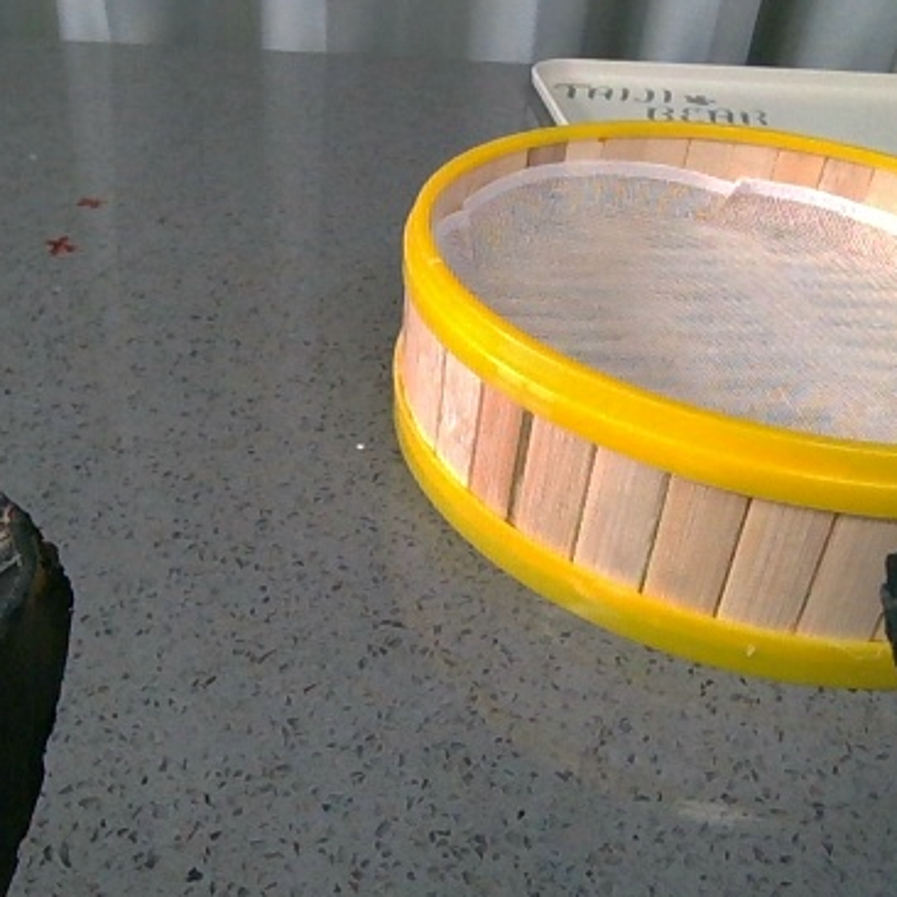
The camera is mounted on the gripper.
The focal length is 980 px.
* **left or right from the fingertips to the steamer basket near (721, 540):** right
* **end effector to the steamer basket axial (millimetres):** 94
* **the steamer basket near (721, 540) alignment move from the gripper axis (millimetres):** 68 to the right; 72 down
